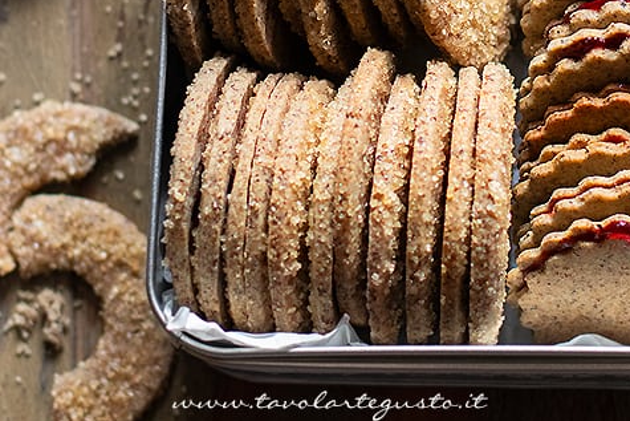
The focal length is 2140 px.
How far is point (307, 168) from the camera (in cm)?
57.2
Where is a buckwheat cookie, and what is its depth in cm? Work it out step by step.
Pixel: (490, 203)
Endpoints: (484, 344), (498, 63)
Size in pixels = sqrt((498 - 484)**2 + (344 - 63)**2) = 281 px
Real size ~ 7.4 cm
Distance = focal length * real size / size in pixels = 2140 * 7.4 / 281 = 56.4 cm
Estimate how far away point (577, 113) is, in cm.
57.2
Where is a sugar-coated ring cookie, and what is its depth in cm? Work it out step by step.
Pixel: (427, 202)
Endpoints: (417, 343), (438, 61)
Size in pixels = sqrt((438 - 417)**2 + (343 - 61)**2) = 283 px
Real size ~ 7.4 cm
Distance = focal length * real size / size in pixels = 2140 * 7.4 / 283 = 56.0 cm
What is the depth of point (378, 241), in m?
0.562
